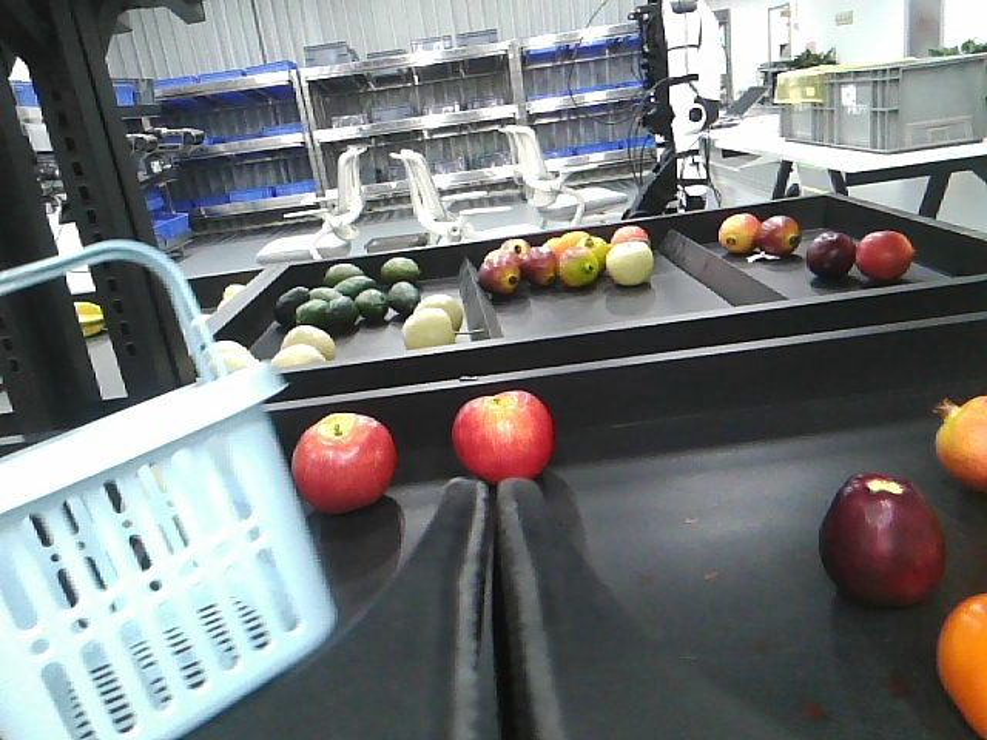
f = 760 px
<question>how do i move the hand so it points straight at the basket near 162,585, left/right and up/down
(in inches) Roughly is fine.</question>
<answer>7 in to the left, then 7 in down</answer>
<question>how much further forward from the fingertips to the basket near 162,585
(in inches) Roughly is fine.</question>
<answer>9 in</answer>
